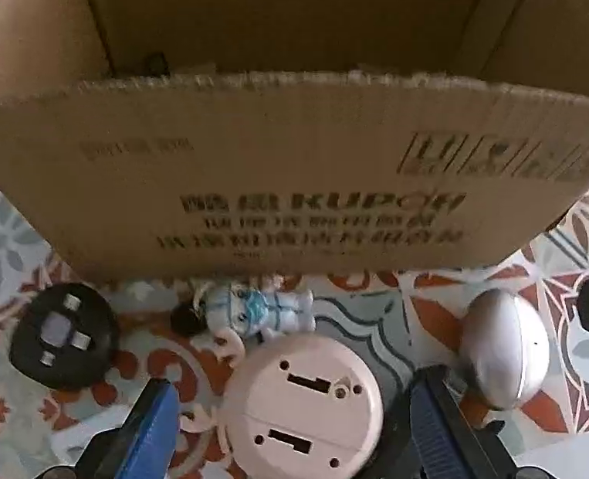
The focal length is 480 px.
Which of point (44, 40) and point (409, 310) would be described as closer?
point (44, 40)

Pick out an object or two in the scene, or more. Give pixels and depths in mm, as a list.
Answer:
- open brown cardboard box [301, 174]: 148 mm

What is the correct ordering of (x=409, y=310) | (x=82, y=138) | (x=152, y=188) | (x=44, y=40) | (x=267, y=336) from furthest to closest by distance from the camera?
(x=409, y=310) → (x=267, y=336) → (x=44, y=40) → (x=152, y=188) → (x=82, y=138)

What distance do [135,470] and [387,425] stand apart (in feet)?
0.512

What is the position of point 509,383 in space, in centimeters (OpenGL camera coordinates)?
(10.5, -6.9, -20.6)

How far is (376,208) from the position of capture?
0.174 metres

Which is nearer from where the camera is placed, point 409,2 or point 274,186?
point 274,186

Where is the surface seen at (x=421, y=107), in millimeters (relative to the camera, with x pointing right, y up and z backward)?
(33, 35, -118)

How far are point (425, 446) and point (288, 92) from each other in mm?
90

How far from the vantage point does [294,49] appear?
28.1 cm

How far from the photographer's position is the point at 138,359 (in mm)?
226

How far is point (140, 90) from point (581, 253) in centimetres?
28.1

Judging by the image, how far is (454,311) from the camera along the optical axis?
24.8cm

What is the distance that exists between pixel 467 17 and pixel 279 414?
0.247 metres

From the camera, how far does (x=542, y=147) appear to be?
0.135 meters

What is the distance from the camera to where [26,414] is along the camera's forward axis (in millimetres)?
208

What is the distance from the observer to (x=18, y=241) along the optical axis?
24.8cm

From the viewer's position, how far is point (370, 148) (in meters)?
0.136
